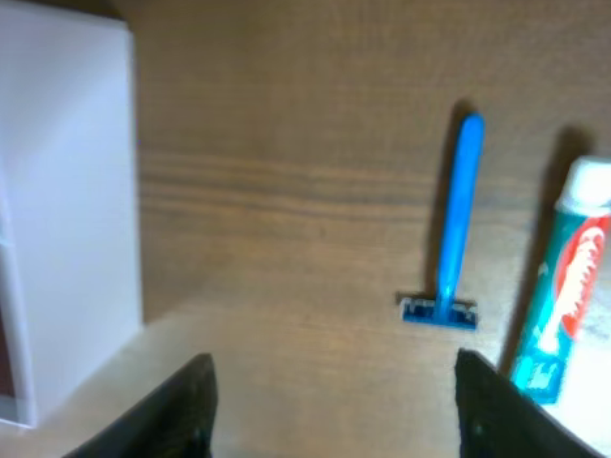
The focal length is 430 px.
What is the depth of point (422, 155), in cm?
21.5
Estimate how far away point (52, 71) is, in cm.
17.7
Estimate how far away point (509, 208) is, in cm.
21.5
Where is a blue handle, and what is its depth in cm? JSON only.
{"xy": [469, 142], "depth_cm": 19.7}
